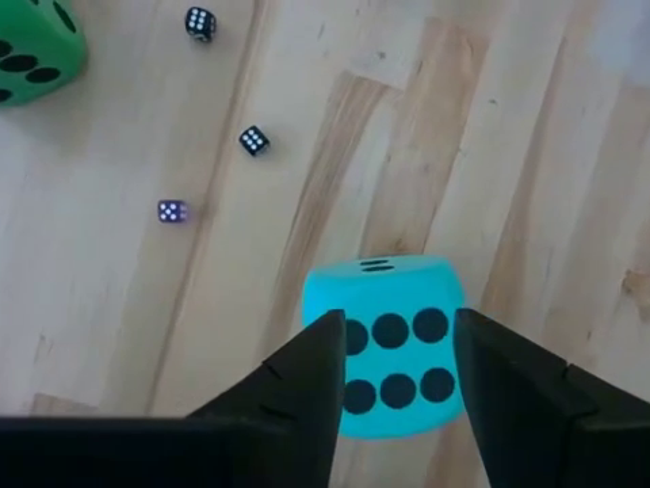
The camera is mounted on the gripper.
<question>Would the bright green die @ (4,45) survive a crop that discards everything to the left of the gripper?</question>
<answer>no</answer>
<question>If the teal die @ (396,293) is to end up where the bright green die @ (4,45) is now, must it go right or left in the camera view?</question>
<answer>left</answer>
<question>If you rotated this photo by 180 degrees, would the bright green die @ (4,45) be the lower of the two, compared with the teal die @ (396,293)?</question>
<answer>yes</answer>
